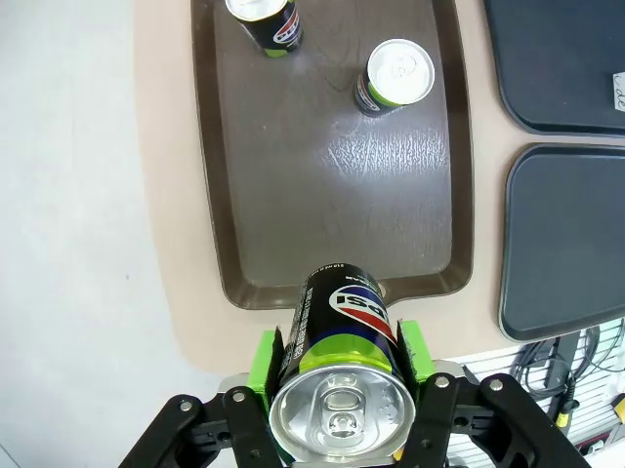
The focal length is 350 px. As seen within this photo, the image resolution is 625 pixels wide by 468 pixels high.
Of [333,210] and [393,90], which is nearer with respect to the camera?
[393,90]

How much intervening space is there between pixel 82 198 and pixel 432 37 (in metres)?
0.479

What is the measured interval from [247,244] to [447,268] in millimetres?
238

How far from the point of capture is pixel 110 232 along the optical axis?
0.416 m

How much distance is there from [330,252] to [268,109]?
174 millimetres

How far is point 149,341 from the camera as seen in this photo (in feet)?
1.545

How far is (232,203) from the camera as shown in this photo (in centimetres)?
39.3

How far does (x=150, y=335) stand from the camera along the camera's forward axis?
0.466m

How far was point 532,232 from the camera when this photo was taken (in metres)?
0.386

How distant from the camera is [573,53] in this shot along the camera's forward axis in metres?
0.320

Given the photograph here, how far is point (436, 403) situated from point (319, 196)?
301 mm

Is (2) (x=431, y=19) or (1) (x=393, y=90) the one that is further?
(2) (x=431, y=19)

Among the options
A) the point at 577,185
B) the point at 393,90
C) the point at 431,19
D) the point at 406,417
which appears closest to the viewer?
the point at 406,417

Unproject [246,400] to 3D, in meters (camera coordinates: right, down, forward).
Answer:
(-0.025, 0.061, 0.122)

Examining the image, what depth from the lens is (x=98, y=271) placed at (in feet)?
1.422

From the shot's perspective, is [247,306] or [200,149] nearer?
[200,149]

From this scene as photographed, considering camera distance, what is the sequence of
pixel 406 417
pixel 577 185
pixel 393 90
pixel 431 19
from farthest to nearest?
pixel 577 185 → pixel 431 19 → pixel 393 90 → pixel 406 417

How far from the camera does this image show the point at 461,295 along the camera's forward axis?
41.5 centimetres

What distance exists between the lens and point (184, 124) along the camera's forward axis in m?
0.374

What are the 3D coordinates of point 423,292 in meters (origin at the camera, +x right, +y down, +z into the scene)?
(0.129, 0.063, 0.396)

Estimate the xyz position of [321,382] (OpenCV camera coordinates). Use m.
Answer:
(0.004, 0.057, 0.132)

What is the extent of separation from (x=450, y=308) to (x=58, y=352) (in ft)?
2.219

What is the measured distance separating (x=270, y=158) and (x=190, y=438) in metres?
0.312
